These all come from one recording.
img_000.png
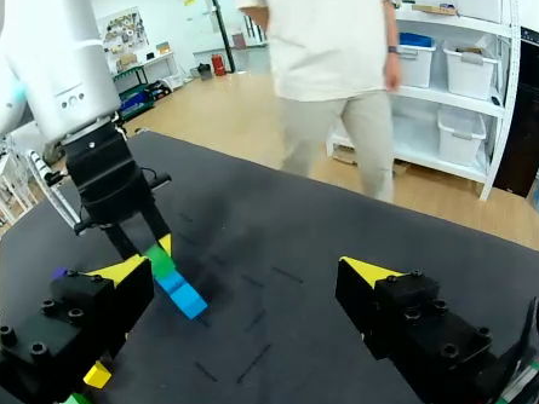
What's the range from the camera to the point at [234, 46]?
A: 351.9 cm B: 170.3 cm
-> A
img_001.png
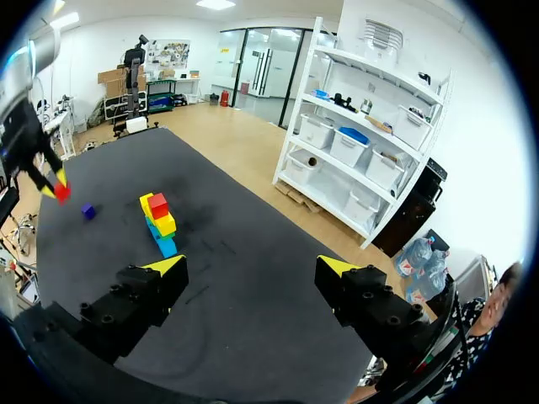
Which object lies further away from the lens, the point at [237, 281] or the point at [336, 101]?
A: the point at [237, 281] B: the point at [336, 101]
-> B
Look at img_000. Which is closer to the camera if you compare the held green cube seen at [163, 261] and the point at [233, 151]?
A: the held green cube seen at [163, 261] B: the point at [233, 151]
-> A
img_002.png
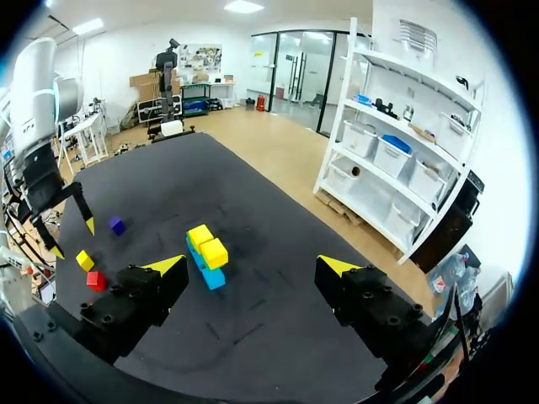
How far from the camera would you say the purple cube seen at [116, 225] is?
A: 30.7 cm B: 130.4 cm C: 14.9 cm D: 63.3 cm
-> A
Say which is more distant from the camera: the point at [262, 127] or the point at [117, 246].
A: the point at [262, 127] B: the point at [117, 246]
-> A
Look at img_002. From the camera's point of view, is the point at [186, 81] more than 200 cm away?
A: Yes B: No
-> A
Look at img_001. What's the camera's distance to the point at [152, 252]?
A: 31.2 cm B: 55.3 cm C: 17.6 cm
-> A
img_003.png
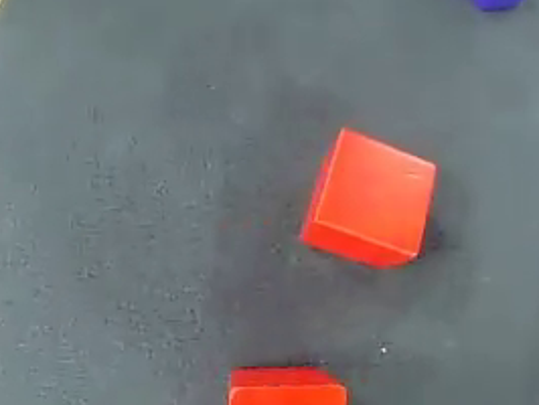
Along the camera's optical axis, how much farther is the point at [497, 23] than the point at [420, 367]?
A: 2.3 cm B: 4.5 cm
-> B
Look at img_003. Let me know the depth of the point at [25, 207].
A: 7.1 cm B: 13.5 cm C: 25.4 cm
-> B
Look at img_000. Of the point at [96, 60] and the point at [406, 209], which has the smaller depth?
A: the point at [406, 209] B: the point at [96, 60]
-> B
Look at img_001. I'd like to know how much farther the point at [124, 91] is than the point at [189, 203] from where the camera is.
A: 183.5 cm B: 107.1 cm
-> A
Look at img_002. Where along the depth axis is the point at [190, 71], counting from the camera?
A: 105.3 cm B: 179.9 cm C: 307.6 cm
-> C
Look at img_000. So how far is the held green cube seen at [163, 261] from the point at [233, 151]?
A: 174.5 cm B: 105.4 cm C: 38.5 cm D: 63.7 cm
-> A
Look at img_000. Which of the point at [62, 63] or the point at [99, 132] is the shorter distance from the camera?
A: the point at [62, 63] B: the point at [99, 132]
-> A
